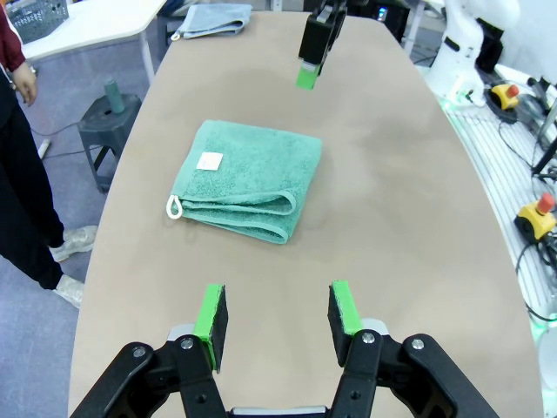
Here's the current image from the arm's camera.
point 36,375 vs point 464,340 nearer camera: point 464,340
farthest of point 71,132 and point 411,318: point 71,132
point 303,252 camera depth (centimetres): 38
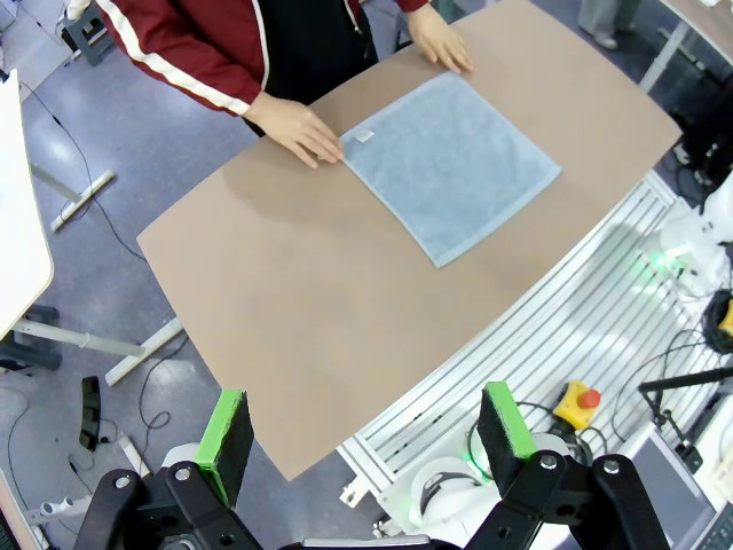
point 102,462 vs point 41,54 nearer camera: point 102,462
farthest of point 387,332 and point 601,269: point 601,269
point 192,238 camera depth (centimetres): 80
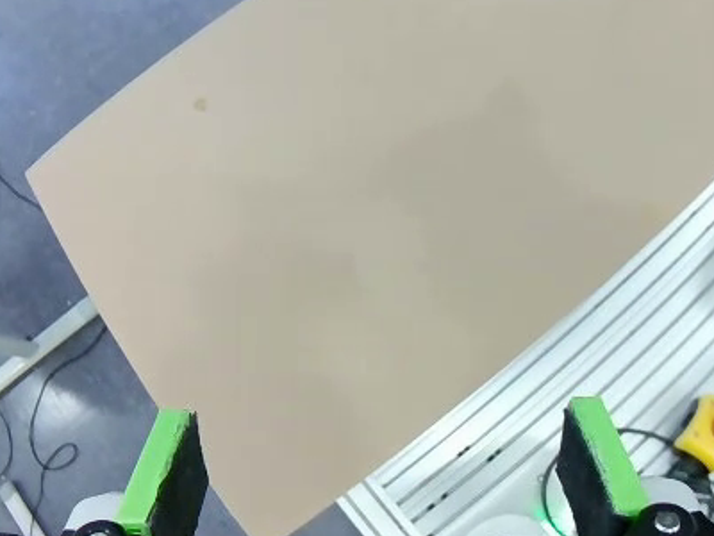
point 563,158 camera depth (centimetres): 74
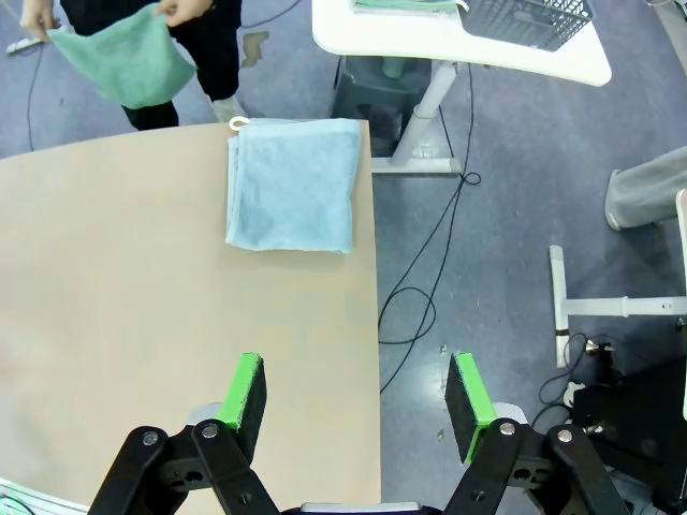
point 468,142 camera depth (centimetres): 148
